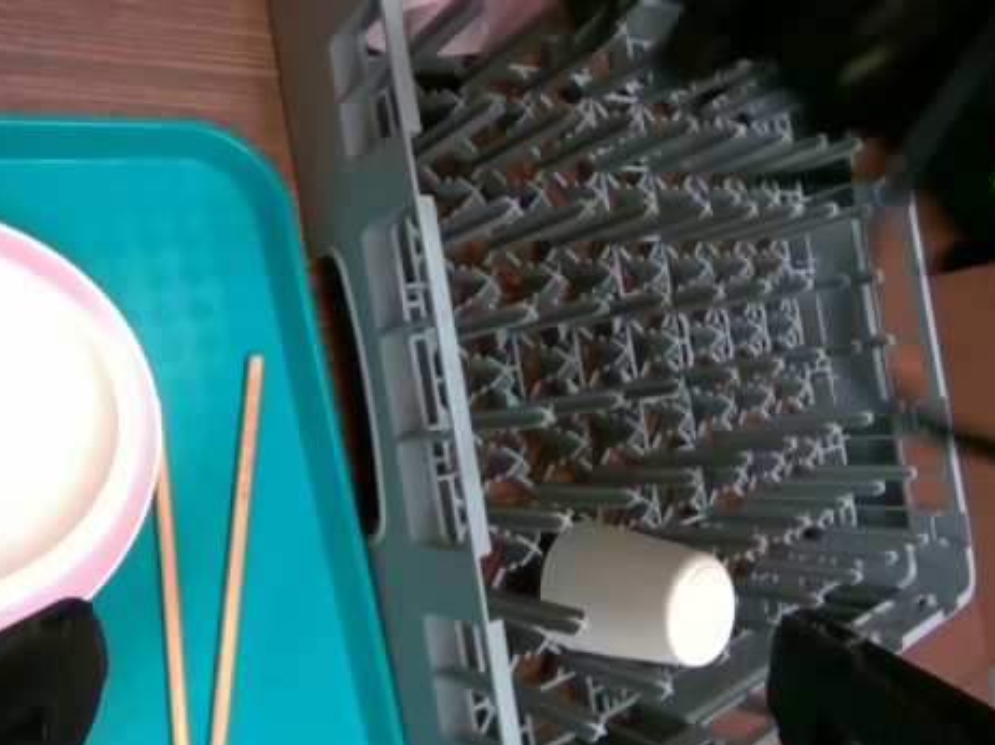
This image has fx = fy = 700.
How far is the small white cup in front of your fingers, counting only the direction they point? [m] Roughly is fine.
0.20 m forward.
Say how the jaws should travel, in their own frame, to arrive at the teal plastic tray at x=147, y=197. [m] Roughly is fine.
Approximately 0.14 m to the left, 0.01 m up and 0.27 m forward.
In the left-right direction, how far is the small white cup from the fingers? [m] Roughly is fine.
About 0.11 m to the right.
